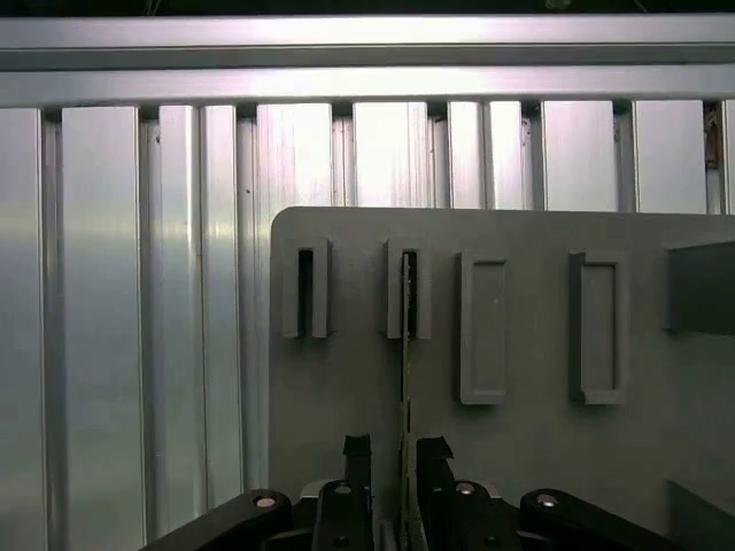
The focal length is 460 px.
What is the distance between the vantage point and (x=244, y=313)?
18.8 cm

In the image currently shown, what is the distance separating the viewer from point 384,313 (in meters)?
0.179

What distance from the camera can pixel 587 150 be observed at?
0.192 meters

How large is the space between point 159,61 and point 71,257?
90 millimetres

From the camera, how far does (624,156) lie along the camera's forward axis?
0.194 metres

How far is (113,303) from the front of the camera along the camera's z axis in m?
0.186

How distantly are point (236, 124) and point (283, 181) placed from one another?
0.031 meters

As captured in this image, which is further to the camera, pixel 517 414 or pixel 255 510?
pixel 517 414

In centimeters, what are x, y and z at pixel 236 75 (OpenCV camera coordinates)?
(-5.5, -8.6, 18.8)

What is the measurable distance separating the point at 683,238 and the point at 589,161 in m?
0.049

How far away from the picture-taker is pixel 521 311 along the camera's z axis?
18.0 cm

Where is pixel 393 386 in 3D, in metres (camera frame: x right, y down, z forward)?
(0.010, 0.041, 0.179)

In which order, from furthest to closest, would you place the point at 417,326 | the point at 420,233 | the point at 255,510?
the point at 420,233 → the point at 417,326 → the point at 255,510

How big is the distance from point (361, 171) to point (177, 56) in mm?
91

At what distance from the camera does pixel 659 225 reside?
0.184 m

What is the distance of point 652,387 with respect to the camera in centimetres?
18.2

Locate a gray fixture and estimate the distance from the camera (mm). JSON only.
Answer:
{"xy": [517, 460], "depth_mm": 180}

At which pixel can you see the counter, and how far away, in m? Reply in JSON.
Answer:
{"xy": [116, 288], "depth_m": 0.186}

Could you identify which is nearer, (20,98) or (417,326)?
(417,326)
